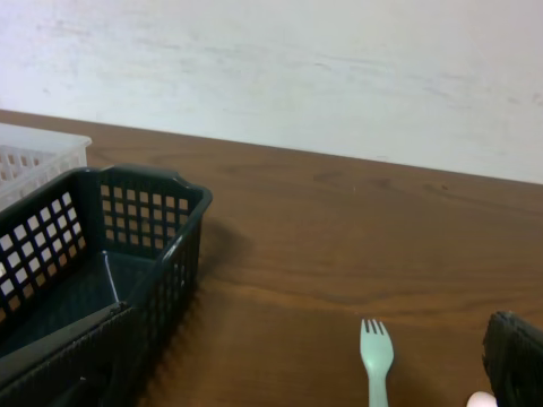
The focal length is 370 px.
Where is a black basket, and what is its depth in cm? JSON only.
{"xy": [88, 249], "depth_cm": 33.8}
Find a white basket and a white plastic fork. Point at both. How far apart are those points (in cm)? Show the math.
White basket: at (8, 157), depth ≈ 36.9 cm
White plastic fork: at (377, 349), depth ≈ 28.6 cm
Offset across the image ≈ 39.3 cm
Depth offset = 36.9 - 28.6 = 8.3 cm
Straight-line distance = √(offset across the image² + depth offset²) = √(39.3² + 8.3²) = 40.2 cm
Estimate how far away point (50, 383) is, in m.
0.066
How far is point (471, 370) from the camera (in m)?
0.285
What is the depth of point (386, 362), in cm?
27.5
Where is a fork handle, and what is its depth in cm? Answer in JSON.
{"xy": [377, 382], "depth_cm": 26.3}
